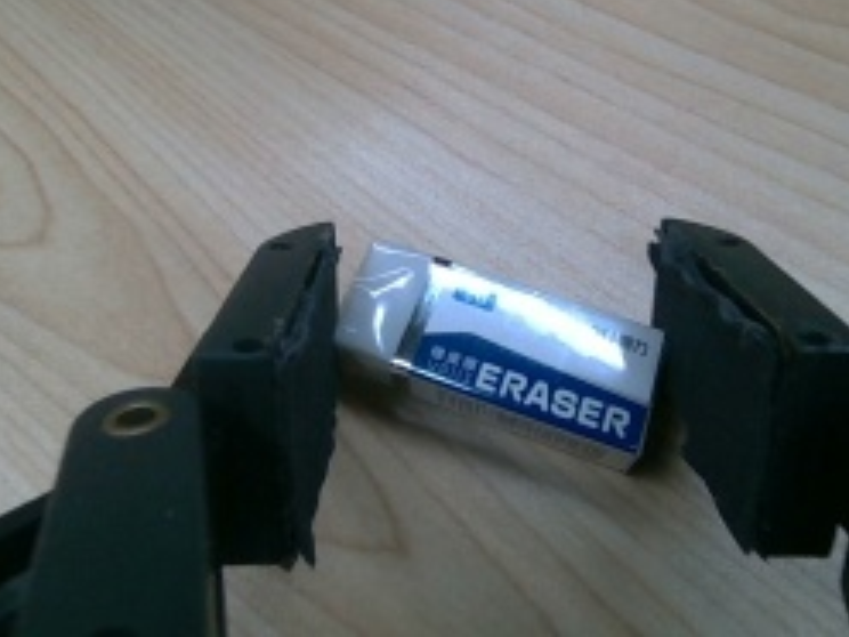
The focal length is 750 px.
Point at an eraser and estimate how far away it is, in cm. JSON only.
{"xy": [511, 354], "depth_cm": 8.2}
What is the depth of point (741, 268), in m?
0.080
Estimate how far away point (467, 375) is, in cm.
8.2
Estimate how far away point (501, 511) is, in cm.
10.1
